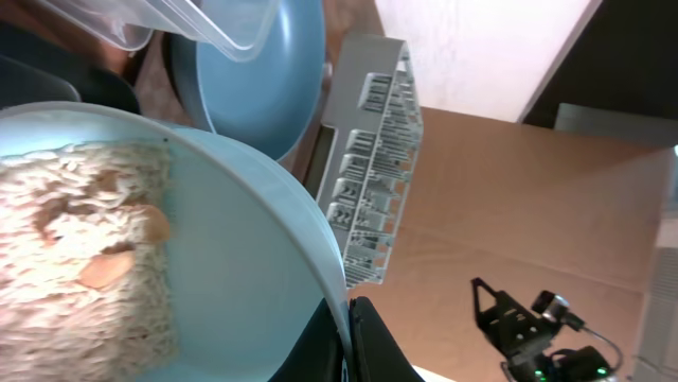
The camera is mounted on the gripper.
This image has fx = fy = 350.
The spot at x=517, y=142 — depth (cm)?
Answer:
104.7
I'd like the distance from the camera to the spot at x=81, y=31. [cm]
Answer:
20.6
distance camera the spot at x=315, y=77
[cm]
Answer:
40.7
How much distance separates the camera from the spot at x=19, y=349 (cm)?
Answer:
11.7
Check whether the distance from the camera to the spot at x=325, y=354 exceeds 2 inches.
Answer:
Yes.
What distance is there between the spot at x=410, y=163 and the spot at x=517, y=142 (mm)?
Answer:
349
